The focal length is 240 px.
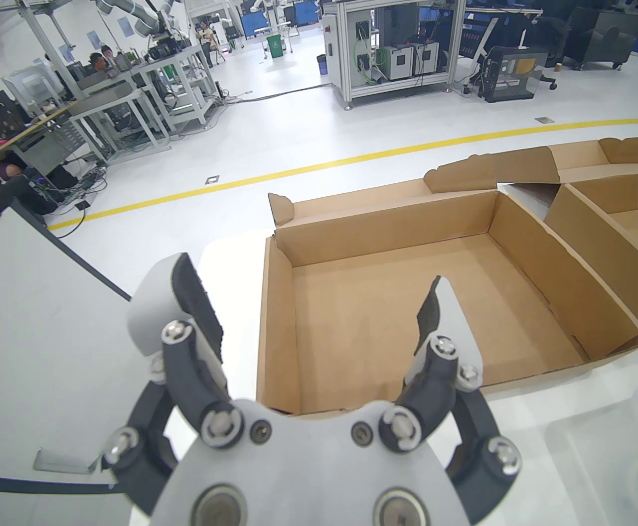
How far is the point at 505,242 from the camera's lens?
12.11 inches

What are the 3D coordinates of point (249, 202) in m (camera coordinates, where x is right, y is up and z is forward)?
(-0.474, 0.489, 1.830)

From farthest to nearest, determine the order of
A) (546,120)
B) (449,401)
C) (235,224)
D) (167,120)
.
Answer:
(167,120) > (546,120) > (235,224) > (449,401)

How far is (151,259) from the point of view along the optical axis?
1615mm

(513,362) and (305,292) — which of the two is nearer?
(513,362)

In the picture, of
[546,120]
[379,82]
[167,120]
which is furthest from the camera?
[167,120]

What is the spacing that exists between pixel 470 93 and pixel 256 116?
8.332 feet

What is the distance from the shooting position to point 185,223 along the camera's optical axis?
5.957 ft

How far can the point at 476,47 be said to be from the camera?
7.247ft

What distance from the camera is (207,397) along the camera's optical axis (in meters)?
0.065

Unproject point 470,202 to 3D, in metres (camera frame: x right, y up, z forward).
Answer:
(0.213, 0.085, 0.312)

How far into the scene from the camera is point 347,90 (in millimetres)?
2566

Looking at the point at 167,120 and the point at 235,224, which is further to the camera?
the point at 167,120

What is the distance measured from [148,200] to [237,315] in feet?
7.990

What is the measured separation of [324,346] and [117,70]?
453.8cm

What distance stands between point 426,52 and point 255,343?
339.4cm

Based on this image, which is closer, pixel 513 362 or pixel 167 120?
pixel 513 362

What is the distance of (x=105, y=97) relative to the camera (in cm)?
261.4

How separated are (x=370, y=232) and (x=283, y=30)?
732.2 cm

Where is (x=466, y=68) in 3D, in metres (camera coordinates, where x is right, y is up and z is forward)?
(1.913, 2.436, 2.736)

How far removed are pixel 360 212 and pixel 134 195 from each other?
2.788m

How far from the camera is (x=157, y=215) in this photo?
1970mm

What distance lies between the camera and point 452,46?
231.6 centimetres
